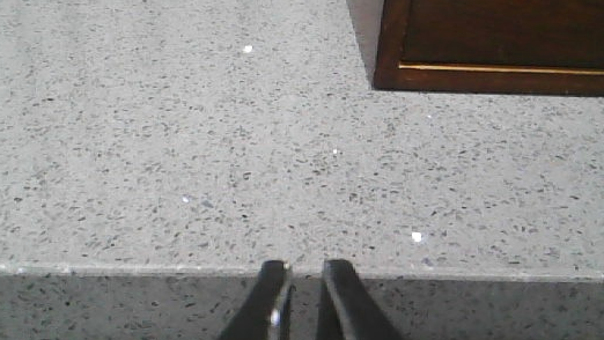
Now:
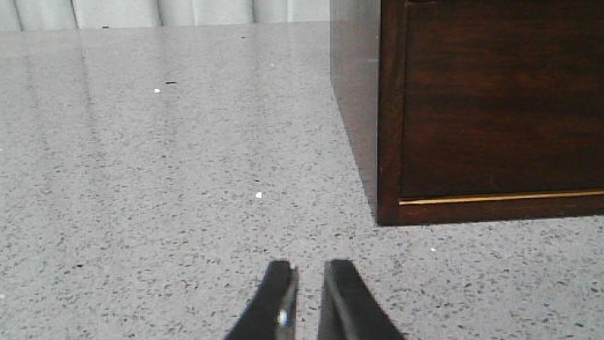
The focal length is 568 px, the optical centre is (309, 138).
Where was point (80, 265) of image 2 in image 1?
[50, 99]
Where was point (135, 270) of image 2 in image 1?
[111, 108]
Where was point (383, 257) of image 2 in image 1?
[376, 119]
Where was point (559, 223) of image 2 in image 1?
[562, 101]
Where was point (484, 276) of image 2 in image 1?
[480, 145]
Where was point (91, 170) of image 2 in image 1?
[65, 7]
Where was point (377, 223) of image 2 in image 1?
[372, 87]
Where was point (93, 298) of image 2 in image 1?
[64, 132]
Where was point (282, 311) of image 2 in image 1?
on the gripper
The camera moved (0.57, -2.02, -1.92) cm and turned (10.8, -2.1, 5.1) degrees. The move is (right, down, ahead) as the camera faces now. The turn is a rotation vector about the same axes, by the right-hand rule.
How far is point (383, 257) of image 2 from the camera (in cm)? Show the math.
Match in image 1: (376, 119)
Lens distortion: small
With the camera's turn undone = (376, 119) rotated by (-10.8, 2.1, -5.1) degrees = (401, 220)
Parallax in y = 220 - 257 = -37 px
Pixels from centre = 220 - 138 = 82 px
Depth = (focal length * move down - pixels from centre * move ahead) / parallax = (568 * (-2.02) - 82 * (-1.92)) / (-37) = (-1147.36 - (-157.44)) / (-37) = -989.92 / (-37) = 26.8 cm
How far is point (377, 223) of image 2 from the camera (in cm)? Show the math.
Match in image 1: (372, 87)
Lens distortion: small
With the camera's turn undone = (372, 87) rotated by (-10.8, 2.1, -5.1) degrees = (393, 188)
Parallax in y = 188 - 223 = -35 px
Pixels from centre = 188 - 138 = 50 px
Depth = (focal length * move down - pixels from centre * move ahead) / parallax = (568 * (-2.02) - 50 * (-1.92)) / (-35) = (-1147.36 - (-96)) / (-35) = -1051.36 / (-35) = 30.0 cm
